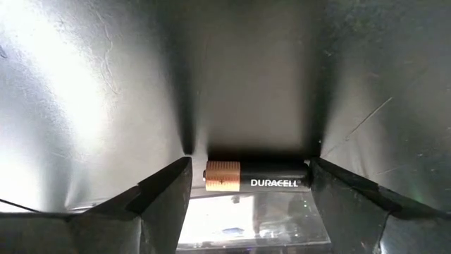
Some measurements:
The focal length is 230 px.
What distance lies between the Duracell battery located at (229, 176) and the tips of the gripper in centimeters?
1.0 cm.
